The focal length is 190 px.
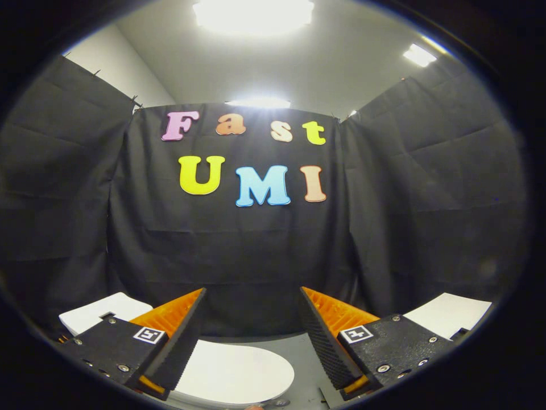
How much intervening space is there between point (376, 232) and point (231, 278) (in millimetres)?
940

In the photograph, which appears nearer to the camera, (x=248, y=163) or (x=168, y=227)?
(x=168, y=227)

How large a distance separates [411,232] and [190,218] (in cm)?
129.3

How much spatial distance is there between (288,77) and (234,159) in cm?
241.7

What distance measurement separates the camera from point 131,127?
3.496 ft

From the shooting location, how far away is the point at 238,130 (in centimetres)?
137.2

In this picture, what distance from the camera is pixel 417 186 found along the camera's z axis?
0.782 m

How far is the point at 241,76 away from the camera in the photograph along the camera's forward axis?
2.428 m

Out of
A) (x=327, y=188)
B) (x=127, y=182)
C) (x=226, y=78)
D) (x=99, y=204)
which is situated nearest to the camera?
(x=99, y=204)

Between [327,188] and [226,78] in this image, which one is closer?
[327,188]

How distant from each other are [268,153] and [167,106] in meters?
1.097

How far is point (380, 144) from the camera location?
109.6 centimetres

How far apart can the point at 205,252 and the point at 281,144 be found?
41.68 inches

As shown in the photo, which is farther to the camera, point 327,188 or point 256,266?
point 327,188

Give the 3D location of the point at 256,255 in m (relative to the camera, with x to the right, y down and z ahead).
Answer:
(-0.101, 0.360, 1.106)

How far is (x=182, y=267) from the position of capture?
987 mm

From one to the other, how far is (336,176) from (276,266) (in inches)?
34.42

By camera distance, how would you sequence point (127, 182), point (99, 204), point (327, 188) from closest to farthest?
point (99, 204)
point (127, 182)
point (327, 188)

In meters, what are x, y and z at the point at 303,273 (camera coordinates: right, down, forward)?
(0.208, 0.515, 1.144)

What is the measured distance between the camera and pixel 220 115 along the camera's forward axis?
1.381 m

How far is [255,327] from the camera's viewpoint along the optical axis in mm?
968

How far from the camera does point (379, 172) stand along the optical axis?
1.081 m

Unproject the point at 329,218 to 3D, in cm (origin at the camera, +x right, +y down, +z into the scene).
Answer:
(39.8, 10.5, 127.7)
